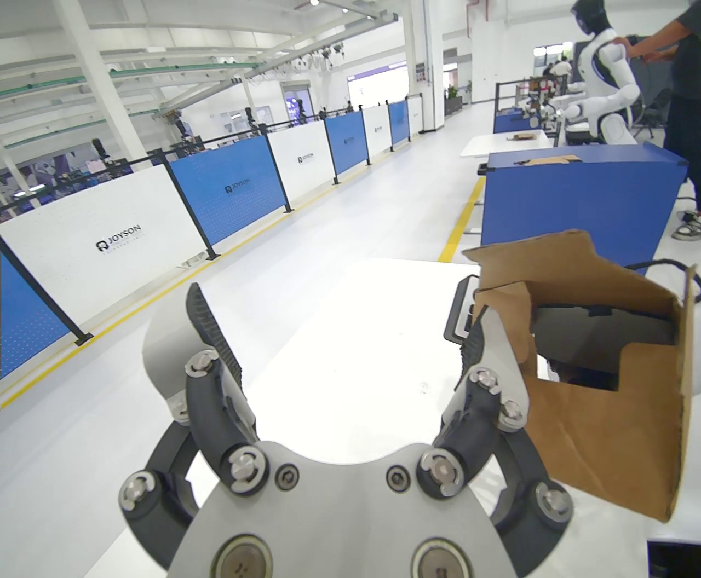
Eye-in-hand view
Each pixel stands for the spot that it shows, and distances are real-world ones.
Measured point to point, the point at (434, 212) and the point at (154, 212) are 279 cm apart.
In this photo, of the point at (286, 310) and the point at (154, 212), the more distant one is the point at (154, 212).
The direct distance between the point at (419, 139) and the point at (460, 184) works out to 401 cm.
